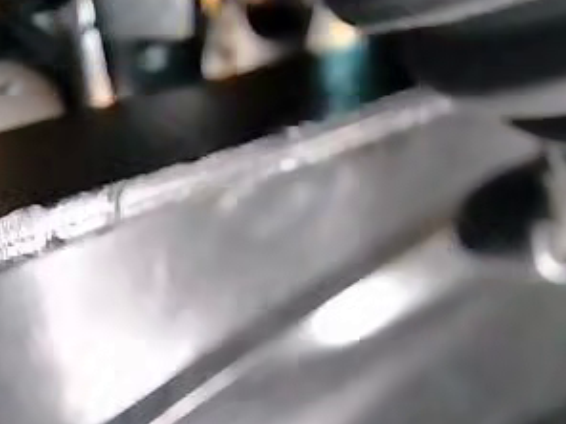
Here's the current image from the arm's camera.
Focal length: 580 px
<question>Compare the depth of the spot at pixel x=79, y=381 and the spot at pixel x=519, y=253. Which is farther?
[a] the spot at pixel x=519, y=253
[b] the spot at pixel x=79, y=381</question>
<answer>a</answer>
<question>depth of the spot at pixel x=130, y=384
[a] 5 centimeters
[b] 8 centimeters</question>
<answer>b</answer>
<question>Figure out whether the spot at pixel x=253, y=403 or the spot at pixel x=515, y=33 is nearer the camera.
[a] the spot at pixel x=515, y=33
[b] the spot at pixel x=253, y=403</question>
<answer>a</answer>
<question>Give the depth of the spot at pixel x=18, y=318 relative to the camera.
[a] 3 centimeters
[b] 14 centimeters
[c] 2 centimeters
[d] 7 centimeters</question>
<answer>d</answer>
